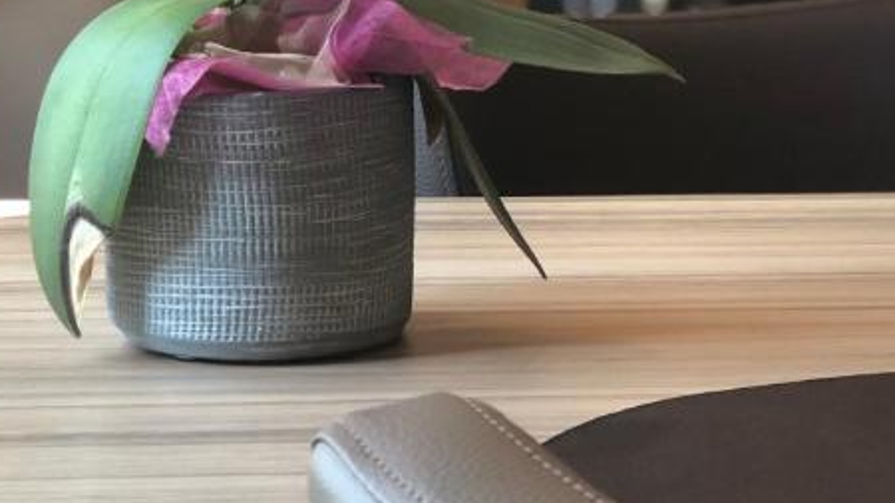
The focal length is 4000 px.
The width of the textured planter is 11 centimeters.
